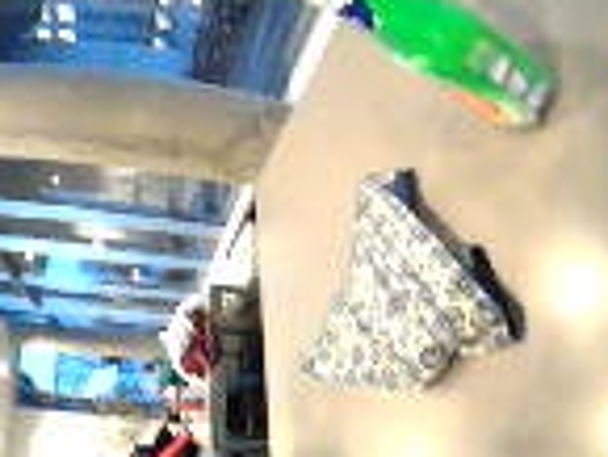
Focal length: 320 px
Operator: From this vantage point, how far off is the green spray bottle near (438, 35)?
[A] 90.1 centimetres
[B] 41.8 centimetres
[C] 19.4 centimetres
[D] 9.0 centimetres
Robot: C
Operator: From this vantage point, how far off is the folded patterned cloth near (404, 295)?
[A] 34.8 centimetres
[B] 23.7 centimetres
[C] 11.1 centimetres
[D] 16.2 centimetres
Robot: A
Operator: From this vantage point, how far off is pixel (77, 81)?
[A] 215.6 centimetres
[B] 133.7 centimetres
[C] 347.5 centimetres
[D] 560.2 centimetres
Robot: B
